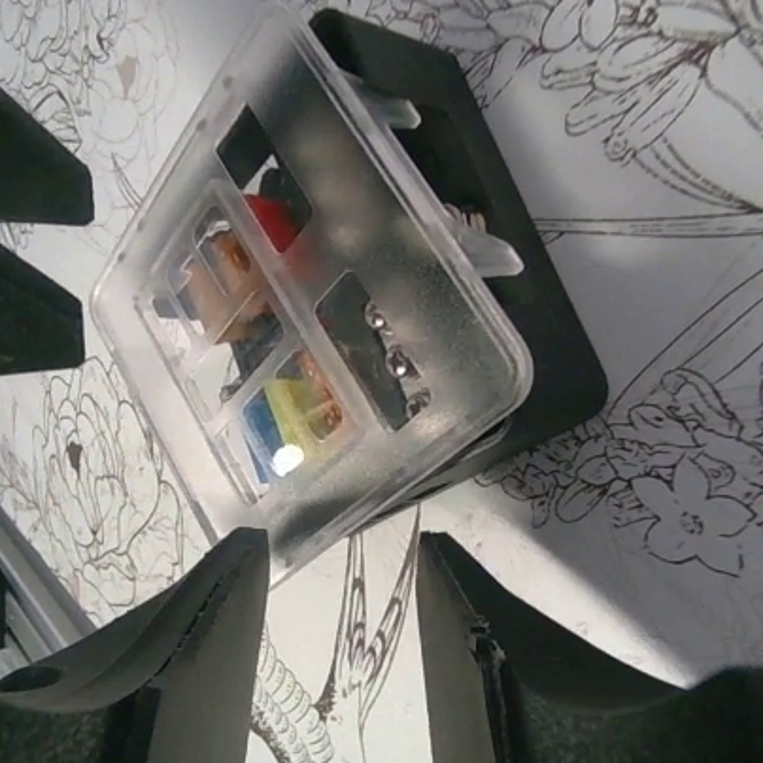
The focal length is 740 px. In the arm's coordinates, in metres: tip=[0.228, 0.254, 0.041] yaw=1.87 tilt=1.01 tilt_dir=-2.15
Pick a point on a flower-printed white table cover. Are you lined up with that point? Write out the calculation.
Flower-printed white table cover: at (729, 165)
Going straight down, the gripper lands at: (323, 547)
Offset right in the picture ≈ 0.060 m
Offset up in the picture ≈ 0.069 m
Picture right, in the arm's axes = (cos(yaw), sin(yaw)) = (cos(1.87), sin(1.87)) = (-0.295, 0.956)
Picture up, in the arm's axes = (-sin(yaw), cos(yaw)) = (-0.956, -0.295)
Move = offset right × picture right + offset up × picture up = 0.060 × (-0.295, 0.956) + 0.069 × (-0.956, -0.295) = (-0.084, 0.037) m
Target = tip + move = (0.228, 0.254) + (-0.084, 0.037) = (0.144, 0.291) m
Length of the move = √((-0.084)² + 0.037²) = 0.092 m
Lined up (within 0.02 m)? 0.092 ≥ 0.02, so no
